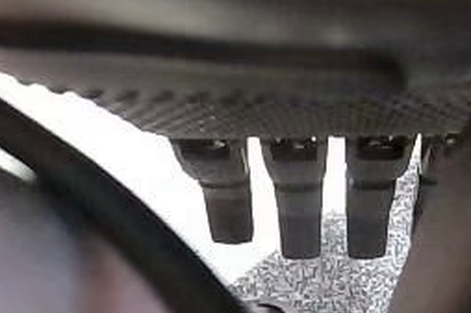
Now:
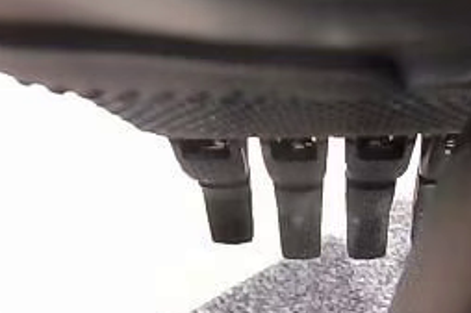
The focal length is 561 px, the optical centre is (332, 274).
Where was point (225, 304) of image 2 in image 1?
hidden
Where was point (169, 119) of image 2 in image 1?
on the gripper
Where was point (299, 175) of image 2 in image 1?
on the gripper
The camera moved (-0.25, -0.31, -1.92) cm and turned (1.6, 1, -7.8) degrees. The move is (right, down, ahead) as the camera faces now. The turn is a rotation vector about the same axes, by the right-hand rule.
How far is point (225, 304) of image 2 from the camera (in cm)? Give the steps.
Same point in image 1: hidden, so can't triangulate
Depth ~ 52.1 cm
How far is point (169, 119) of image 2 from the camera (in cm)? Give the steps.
Same point in image 1: it moves with the camera, so can't triangulate
Depth ~ 8.4 cm
